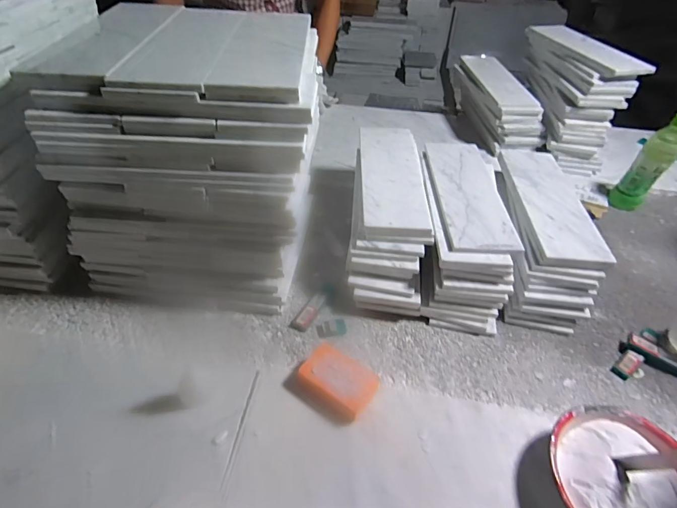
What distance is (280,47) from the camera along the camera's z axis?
514 millimetres

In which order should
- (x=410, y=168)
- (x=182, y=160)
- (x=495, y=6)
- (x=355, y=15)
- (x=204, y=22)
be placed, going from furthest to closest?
(x=495, y=6) → (x=355, y=15) → (x=410, y=168) → (x=204, y=22) → (x=182, y=160)

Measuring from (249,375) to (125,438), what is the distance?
0.527ft

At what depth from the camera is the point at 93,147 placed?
0.459m

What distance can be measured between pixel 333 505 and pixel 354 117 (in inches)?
36.75

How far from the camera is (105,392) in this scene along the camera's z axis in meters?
0.517

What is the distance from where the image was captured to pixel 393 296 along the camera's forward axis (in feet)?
1.987

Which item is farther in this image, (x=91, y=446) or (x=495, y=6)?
(x=495, y=6)

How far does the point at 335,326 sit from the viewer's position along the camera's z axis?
1.990ft

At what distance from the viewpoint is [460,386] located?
1.804 ft

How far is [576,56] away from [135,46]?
0.922 m

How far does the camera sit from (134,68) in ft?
1.437

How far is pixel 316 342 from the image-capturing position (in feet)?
1.941

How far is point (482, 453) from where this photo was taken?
1.592 feet

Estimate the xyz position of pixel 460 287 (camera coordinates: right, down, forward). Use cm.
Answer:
(18.2, 5.0, 58.8)

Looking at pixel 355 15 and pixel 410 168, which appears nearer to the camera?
pixel 410 168

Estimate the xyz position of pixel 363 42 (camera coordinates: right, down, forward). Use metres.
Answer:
(0.116, -0.982, 1.832)

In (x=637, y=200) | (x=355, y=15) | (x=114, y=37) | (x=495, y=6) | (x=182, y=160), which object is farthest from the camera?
(x=495, y=6)

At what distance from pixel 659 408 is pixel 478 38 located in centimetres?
227.2

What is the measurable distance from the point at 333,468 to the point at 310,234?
396mm

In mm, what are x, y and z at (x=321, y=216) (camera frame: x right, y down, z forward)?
(-33, -72, 762)

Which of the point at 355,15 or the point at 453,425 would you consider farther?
the point at 355,15

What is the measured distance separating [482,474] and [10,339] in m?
0.659
